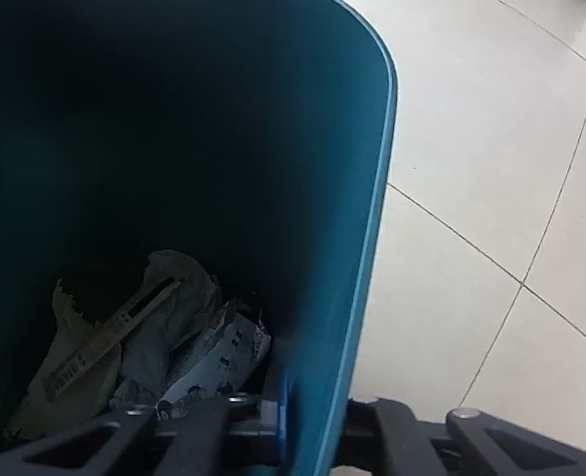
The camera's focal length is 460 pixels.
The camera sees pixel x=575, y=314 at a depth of 44.0 centimeters.
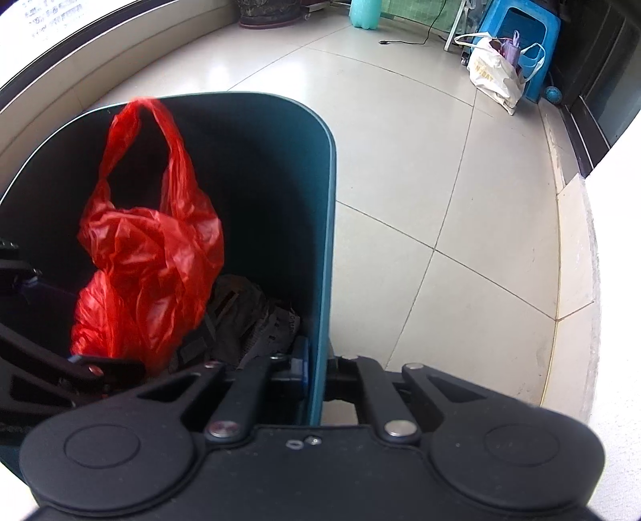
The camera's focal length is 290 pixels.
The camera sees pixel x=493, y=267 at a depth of 44.4 centimeters.
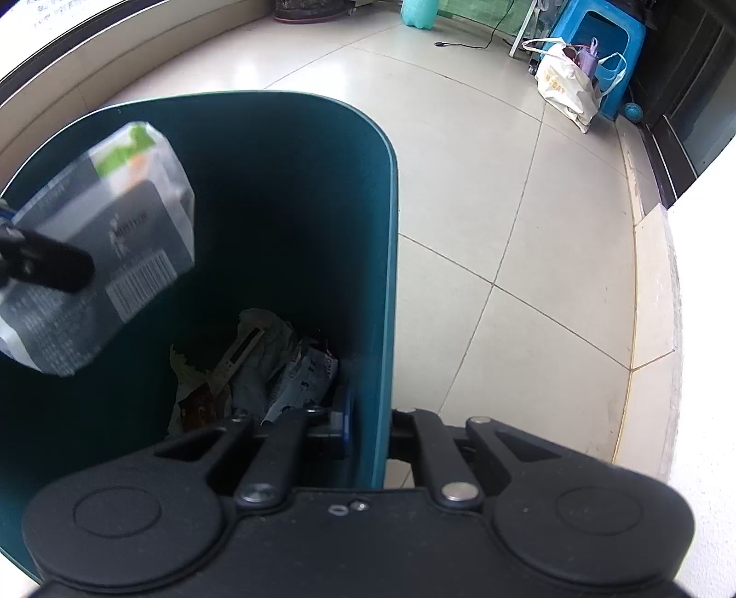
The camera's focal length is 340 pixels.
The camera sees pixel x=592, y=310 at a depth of 45.3 centimeters.
